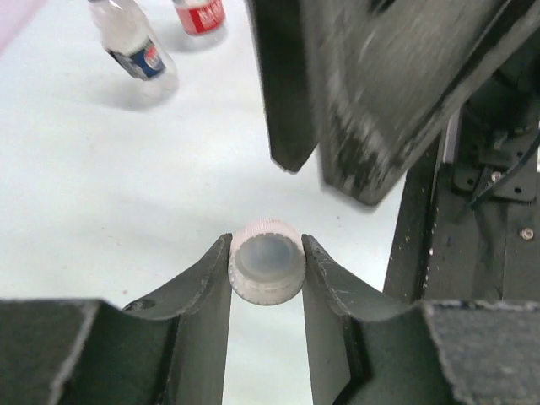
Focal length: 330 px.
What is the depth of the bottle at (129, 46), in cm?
38.4
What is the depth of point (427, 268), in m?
0.298
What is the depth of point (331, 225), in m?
0.336
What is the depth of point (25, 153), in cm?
46.4
